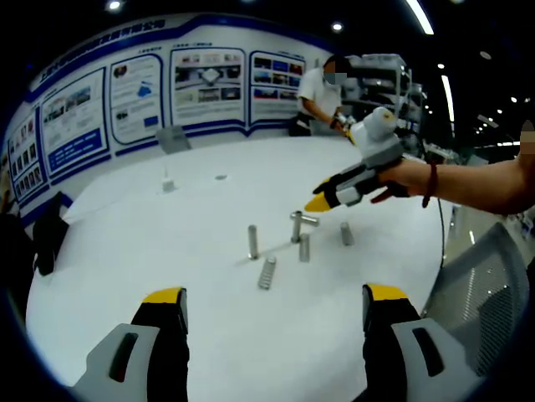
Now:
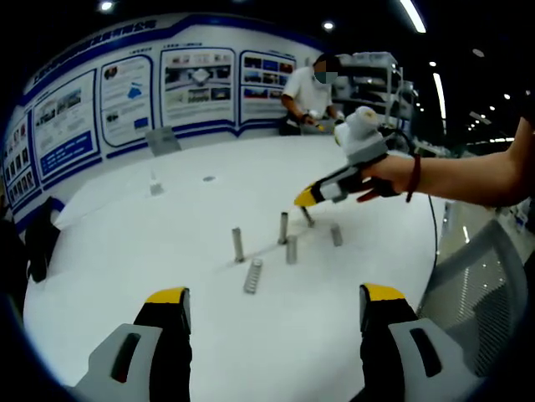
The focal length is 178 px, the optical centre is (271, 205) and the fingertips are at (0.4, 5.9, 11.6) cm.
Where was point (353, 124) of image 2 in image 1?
[370, 126]
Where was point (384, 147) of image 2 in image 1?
[401, 151]
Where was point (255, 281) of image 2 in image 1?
[269, 278]
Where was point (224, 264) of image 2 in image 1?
[238, 261]
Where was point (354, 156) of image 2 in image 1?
[371, 158]
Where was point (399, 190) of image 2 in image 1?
[412, 194]
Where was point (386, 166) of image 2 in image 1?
[403, 171]
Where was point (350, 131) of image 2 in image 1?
[368, 132]
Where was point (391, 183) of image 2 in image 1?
[407, 188]
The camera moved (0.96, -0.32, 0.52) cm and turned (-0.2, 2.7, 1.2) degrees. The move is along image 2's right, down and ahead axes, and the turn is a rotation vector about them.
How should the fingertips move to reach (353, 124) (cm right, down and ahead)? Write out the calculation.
Same point in image 1: (370, 126)
Lens distortion: too large to triangulate
Estimated depth ≈ 20.1 cm
Right of the camera ≈ 10.9 cm
Down from the camera ≈ -10.8 cm
Offset = (right, down, depth) - fingertips = (10.9, -10.8, 20.1) - (0.4, 5.9, 11.6) = (10.5, -16.7, 8.5) cm
Would closing now pinch that exact spot? no
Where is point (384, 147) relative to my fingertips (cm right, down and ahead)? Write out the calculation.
Same point in image 1: (401, 151)
Lens distortion: too large to triangulate
Estimated depth ≈ 20.2 cm
Right of the camera ≈ 15.9 cm
Down from the camera ≈ -8.0 cm
Offset = (right, down, depth) - fingertips = (15.9, -8.0, 20.2) - (0.4, 5.9, 11.6) = (15.5, -13.9, 8.6) cm
Would closing now pinch that exact spot? no
